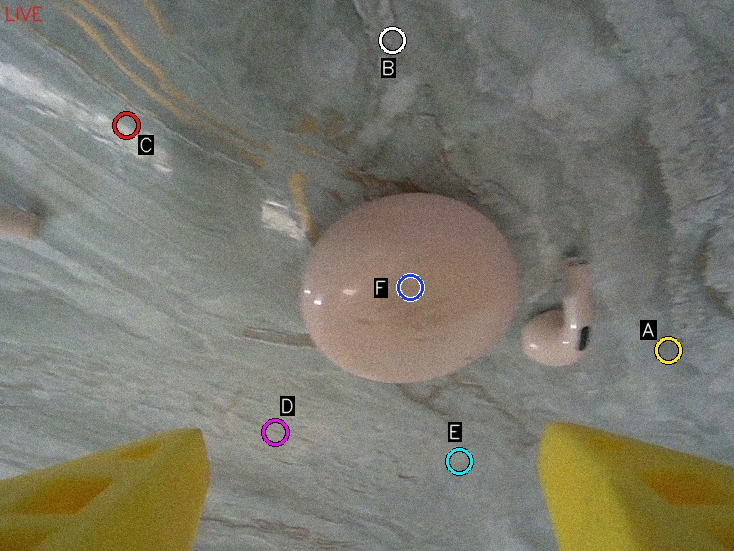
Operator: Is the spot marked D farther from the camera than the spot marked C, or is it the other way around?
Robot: Comparing how far the spot marked D and the spot marked C are from the camera, the farther is the spot marked D.
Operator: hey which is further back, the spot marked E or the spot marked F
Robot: Between the spot marked E and the spot marked F, the one lying at greater depth is the spot marked E.
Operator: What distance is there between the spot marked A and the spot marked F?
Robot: The spot marked A and the spot marked F sit about 4.0 inches from each other.
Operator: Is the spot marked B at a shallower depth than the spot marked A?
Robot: Yes
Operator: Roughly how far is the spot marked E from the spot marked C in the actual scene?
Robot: The estimated distance from the spot marked C to the spot marked E is 6.2 inches.
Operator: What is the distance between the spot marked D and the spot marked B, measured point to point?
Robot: The segment joining the spot marked D and the spot marked B has a length of 5.0 inches.
